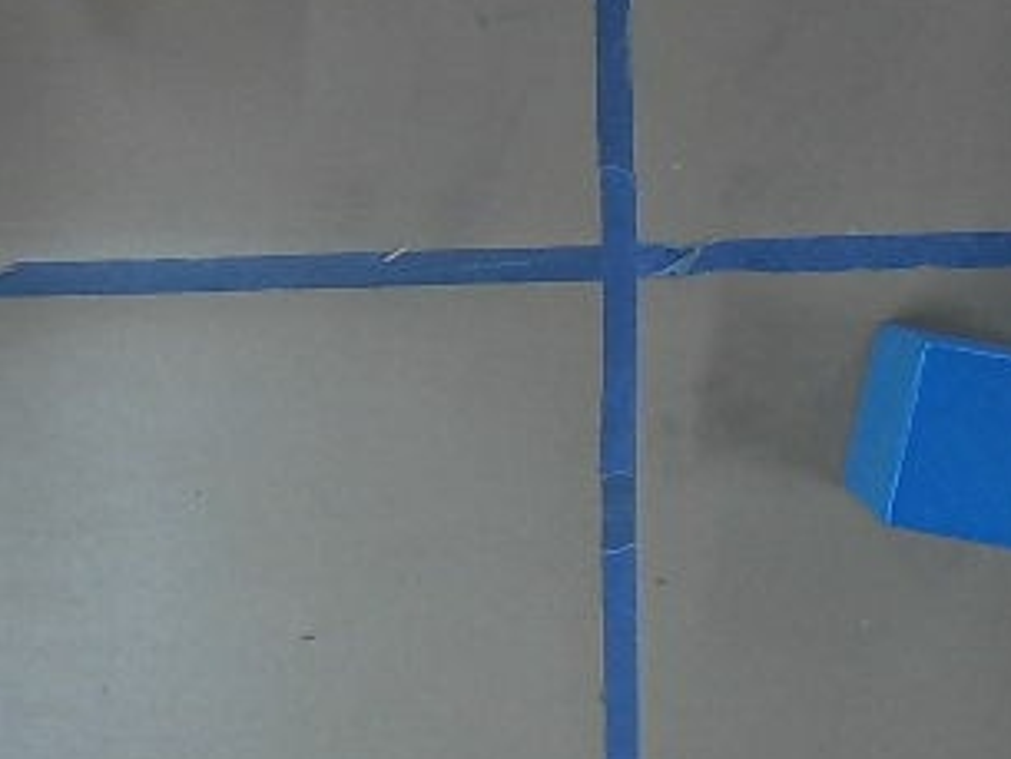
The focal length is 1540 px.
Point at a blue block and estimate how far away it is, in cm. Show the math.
Location: (982, 439)
Endpoints: (955, 537), (997, 346)
Size in pixels = sqrt((997 - 955)^2 + (537 - 346)^2) = 196 px
True size ≈ 5.0 cm
Depth = focal length * true size / size in pixels = 1540 * 5.0 / 196 = 39.3 cm
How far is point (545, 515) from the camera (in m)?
0.45
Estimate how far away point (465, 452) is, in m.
0.45
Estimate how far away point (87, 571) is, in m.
0.46
